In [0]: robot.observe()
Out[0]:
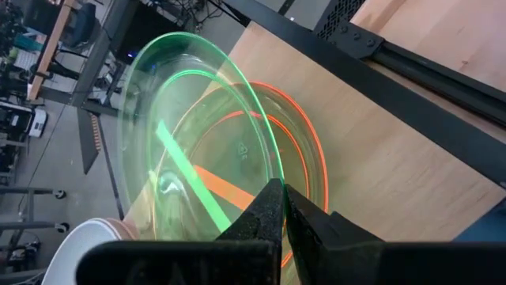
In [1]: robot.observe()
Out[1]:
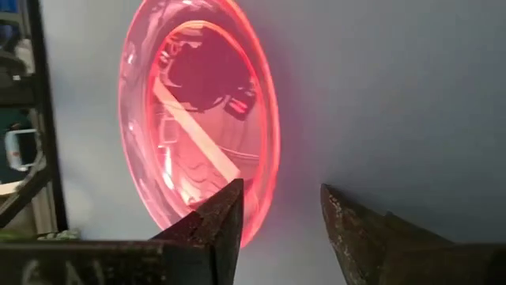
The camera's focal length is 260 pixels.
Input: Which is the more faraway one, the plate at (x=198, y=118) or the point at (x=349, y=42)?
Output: plate at (x=198, y=118)
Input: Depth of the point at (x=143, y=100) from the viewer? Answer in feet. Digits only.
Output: 0.7
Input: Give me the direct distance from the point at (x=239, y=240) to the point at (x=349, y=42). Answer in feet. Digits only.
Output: 0.3
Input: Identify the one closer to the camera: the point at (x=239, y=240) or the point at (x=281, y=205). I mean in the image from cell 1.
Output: point at (x=239, y=240)
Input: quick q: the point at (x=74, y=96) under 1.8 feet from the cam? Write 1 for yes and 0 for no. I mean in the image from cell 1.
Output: 1
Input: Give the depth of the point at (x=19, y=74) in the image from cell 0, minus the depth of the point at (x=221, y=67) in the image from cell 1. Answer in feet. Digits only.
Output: 6.3
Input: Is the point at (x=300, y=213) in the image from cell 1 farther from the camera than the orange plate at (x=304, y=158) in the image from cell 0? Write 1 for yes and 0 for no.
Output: 0
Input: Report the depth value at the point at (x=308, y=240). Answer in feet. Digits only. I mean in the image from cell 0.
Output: 0.2
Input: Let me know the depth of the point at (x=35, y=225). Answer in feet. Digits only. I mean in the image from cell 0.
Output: 9.8
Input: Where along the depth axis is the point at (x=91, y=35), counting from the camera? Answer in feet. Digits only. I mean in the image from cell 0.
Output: 9.1
